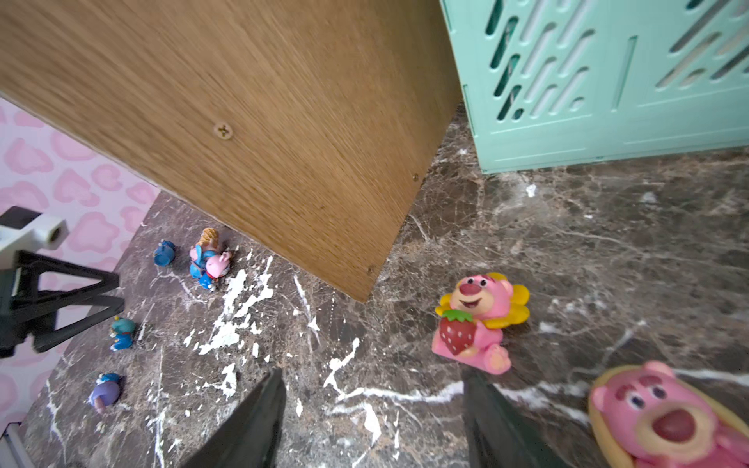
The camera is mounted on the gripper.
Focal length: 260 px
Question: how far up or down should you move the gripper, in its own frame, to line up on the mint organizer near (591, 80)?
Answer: In the end effector's frame, the vertical correction needed to align with the mint organizer near (591, 80) is 3.7 inches up.

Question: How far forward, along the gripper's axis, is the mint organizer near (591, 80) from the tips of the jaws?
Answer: Along the gripper's pointing direction, the mint organizer near (591, 80) lies ahead of the fingertips by 4.3 inches.

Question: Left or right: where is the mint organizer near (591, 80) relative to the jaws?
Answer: In this image, the mint organizer near (591, 80) sits on the gripper's right.

